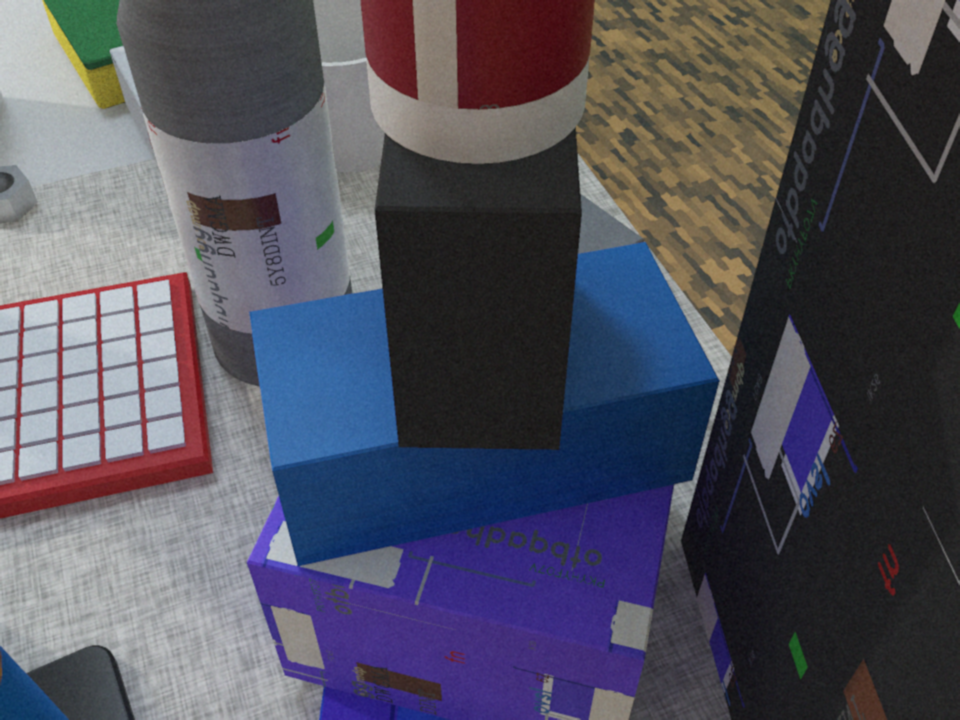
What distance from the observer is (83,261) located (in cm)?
57.5

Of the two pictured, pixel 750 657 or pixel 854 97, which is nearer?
pixel 854 97

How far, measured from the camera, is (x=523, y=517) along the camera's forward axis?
0.345 m

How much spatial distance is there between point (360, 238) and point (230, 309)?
0.431 ft

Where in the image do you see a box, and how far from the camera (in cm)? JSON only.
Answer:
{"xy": [479, 294], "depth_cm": 24.8}

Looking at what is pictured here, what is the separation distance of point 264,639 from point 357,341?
165 mm

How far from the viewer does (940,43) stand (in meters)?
0.210

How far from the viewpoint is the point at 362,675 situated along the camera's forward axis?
1.247 feet

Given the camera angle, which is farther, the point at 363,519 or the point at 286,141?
the point at 286,141

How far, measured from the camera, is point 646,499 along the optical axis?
35.1 cm

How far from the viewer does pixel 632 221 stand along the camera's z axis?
78.87 inches

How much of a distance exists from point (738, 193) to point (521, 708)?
182.9 centimetres

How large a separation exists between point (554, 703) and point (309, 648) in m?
0.092

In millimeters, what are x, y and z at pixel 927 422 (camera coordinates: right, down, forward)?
(100, 14, 229)

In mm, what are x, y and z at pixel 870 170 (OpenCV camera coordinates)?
(94, -46, 245)

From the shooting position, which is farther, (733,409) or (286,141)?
(286,141)

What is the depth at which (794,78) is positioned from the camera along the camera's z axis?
2.330 metres

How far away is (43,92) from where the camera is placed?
2.263ft
